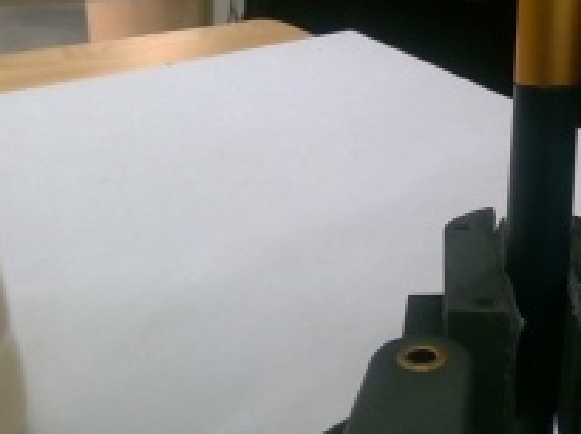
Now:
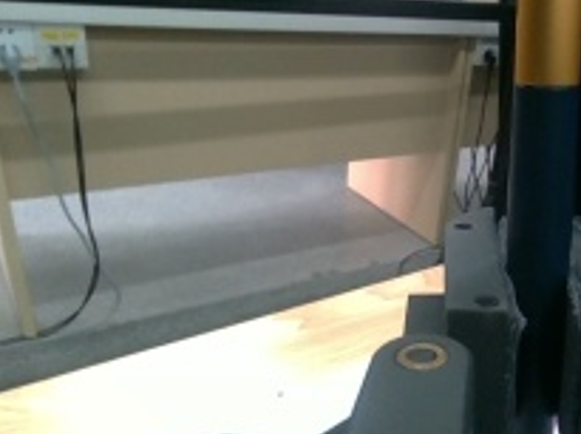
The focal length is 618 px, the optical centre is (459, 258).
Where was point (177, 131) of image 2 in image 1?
out of view
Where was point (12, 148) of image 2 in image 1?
out of view
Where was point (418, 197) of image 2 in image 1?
hidden
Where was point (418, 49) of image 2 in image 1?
out of view
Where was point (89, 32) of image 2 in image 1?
out of view
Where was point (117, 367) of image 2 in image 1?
out of view
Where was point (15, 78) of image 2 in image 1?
out of view
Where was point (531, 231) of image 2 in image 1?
on the gripper
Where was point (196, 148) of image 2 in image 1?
out of view
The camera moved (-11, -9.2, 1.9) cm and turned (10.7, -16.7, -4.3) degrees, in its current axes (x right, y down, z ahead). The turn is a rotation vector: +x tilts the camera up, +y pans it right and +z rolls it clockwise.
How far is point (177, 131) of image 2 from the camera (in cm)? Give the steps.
Same point in image 1: out of view, so can't triangulate
Depth ≈ 142.6 cm
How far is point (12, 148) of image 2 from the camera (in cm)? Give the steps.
Same point in image 1: out of view, so can't triangulate
Depth ≈ 124.1 cm
